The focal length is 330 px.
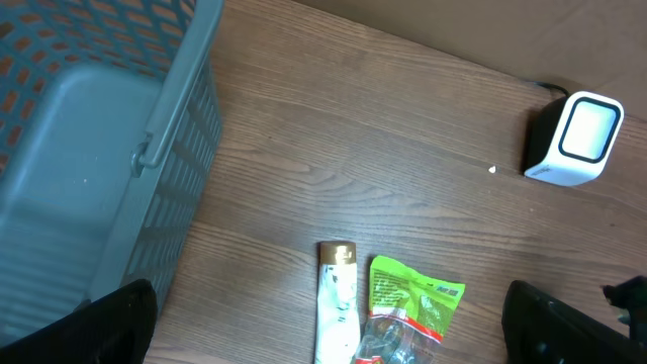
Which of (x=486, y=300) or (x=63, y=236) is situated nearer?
(x=63, y=236)

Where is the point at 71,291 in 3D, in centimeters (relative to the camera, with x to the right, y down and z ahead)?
(-32.6, 14.0, 41.6)

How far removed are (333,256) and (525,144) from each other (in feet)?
1.217

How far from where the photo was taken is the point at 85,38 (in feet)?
1.318

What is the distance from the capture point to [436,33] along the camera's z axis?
1.682ft

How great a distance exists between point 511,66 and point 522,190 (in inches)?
8.02

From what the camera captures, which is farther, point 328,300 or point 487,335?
point 487,335

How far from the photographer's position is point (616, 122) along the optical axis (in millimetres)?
456

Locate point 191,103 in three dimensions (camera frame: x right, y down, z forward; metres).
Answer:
(-0.114, -0.068, 0.279)

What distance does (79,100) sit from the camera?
45.6 cm

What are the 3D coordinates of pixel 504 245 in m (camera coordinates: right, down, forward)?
(0.277, 0.096, 0.503)

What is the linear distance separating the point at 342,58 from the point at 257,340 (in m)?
0.431

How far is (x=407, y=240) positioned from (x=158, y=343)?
366mm

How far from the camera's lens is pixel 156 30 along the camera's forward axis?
0.336m

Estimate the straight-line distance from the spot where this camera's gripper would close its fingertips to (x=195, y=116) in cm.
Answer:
25.5

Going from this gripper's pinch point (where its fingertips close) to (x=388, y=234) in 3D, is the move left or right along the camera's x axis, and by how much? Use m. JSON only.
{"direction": "right", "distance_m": 0.094}

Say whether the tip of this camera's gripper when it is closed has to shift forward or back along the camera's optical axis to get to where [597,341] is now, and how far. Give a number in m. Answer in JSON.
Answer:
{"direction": "back", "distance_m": 0.032}

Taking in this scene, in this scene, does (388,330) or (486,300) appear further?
(486,300)

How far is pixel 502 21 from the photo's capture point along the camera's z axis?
0.454 metres

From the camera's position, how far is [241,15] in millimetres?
506

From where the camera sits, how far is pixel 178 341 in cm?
42.4

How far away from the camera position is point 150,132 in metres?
0.216

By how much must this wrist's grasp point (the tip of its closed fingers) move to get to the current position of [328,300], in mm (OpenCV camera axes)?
(4, 121, 335)

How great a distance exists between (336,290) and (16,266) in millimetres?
407

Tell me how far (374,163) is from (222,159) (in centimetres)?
22.2
